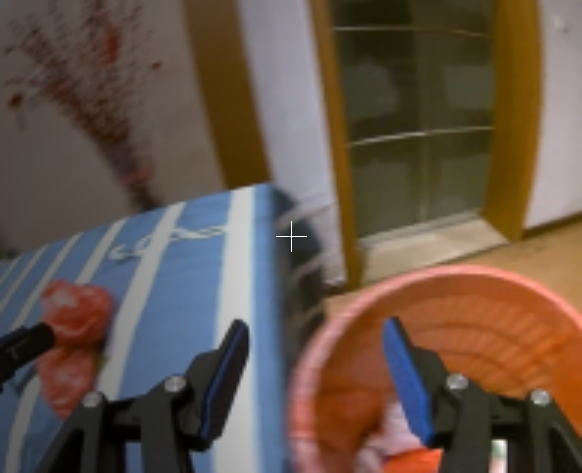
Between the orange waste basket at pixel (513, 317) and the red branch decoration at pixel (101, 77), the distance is 0.785 m.
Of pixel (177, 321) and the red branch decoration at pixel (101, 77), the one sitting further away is the red branch decoration at pixel (101, 77).
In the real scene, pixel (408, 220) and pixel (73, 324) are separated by 1.555 m, point to point.
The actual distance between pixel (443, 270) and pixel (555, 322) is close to 0.138 m.
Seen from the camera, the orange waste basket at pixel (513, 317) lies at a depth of 0.248 m.
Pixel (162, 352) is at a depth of 0.246 m.
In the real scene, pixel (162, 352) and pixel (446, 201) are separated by 1.603 m, point to point.
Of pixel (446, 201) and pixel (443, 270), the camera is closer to pixel (443, 270).
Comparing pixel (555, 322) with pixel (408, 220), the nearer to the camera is pixel (555, 322).
